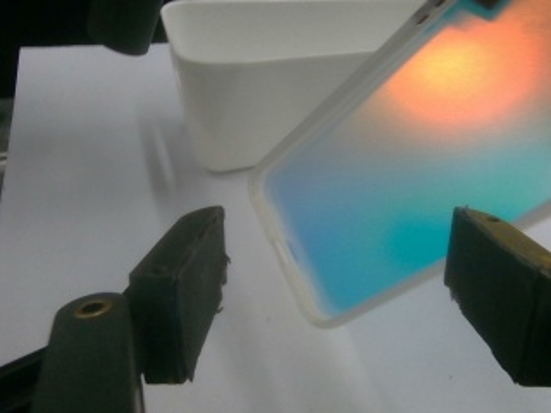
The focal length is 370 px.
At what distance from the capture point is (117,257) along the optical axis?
0.765 ft

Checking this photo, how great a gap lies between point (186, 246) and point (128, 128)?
26.8 centimetres

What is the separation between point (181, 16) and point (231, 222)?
151 millimetres

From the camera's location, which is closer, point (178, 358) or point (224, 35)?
point (178, 358)

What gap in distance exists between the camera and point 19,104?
32.8cm

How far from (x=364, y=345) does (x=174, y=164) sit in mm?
189

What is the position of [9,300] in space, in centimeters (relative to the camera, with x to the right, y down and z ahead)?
(-14.3, 5.1, 21.1)

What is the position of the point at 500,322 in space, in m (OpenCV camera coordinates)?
(0.048, 0.025, 0.075)

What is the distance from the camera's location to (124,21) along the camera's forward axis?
0.145m

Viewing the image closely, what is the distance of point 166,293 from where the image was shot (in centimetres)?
6.9

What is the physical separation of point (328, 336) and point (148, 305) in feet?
0.511

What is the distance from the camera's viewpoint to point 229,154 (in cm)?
26.4

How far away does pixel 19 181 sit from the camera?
0.885ft

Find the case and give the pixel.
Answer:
(420, 172)

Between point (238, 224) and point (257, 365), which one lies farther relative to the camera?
point (238, 224)

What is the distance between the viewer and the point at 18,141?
0.972 ft

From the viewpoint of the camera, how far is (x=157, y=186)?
0.903 feet
